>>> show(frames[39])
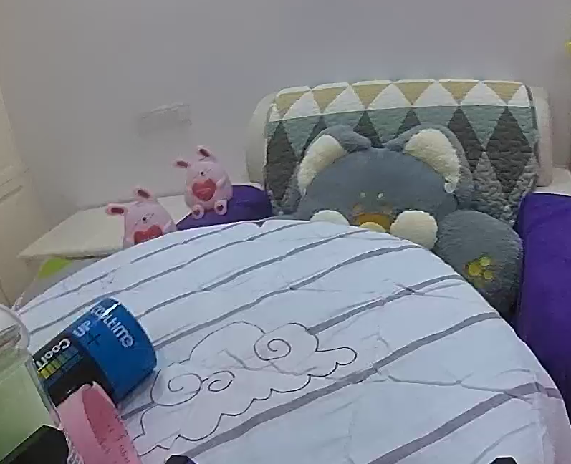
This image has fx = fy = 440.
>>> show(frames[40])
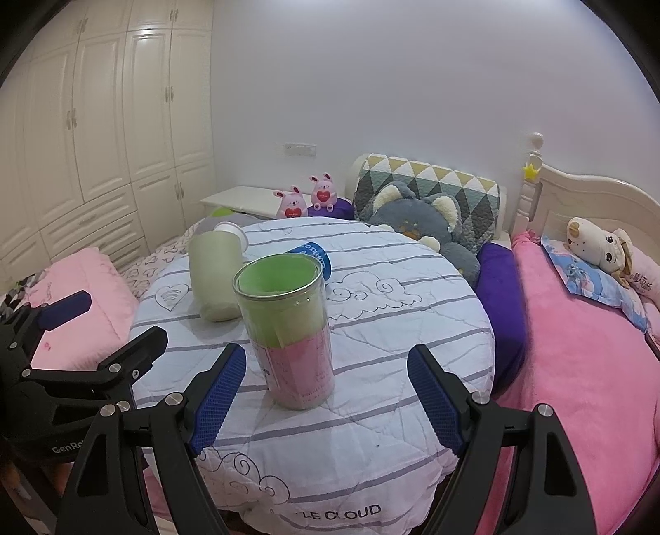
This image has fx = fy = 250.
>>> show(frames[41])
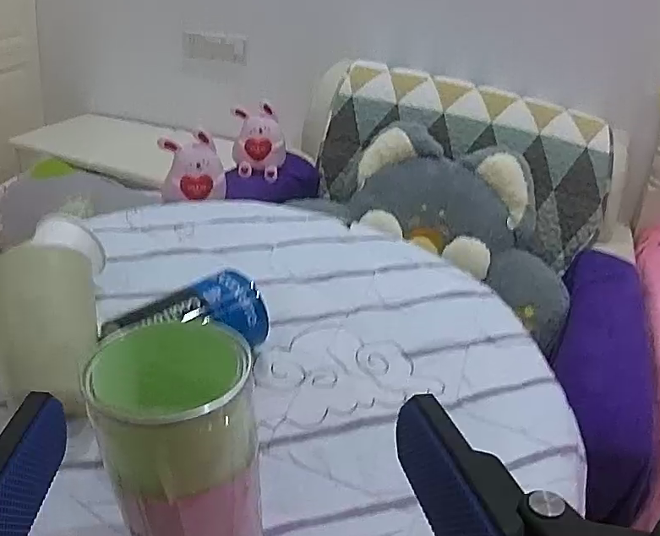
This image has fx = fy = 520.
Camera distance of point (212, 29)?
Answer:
141.7 cm
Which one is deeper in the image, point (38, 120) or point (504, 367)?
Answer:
Point (38, 120)
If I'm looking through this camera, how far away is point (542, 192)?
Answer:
100.5 cm
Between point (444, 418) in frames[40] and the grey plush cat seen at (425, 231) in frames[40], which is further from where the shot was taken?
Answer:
The grey plush cat seen at (425, 231) in frames[40]
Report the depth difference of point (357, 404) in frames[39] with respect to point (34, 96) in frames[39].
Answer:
-142.9 cm
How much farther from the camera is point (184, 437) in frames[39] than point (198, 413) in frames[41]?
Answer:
6.9 cm
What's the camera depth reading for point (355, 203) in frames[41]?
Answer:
104.8 cm
